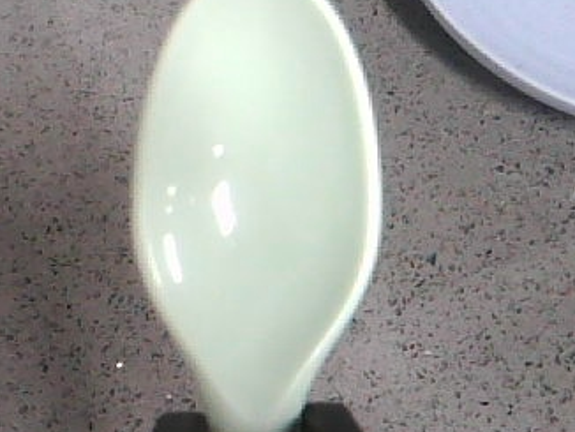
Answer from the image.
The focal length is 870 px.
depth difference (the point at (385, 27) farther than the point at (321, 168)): 23 centimeters
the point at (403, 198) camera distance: 33 centimeters
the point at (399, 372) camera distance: 30 centimeters
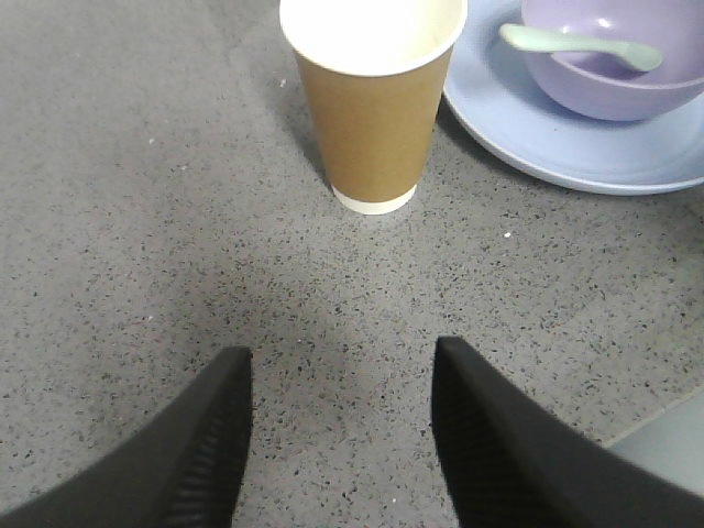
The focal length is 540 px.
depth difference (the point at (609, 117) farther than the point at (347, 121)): 7 centimeters
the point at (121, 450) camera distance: 8 centimeters
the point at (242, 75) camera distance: 43 centimeters
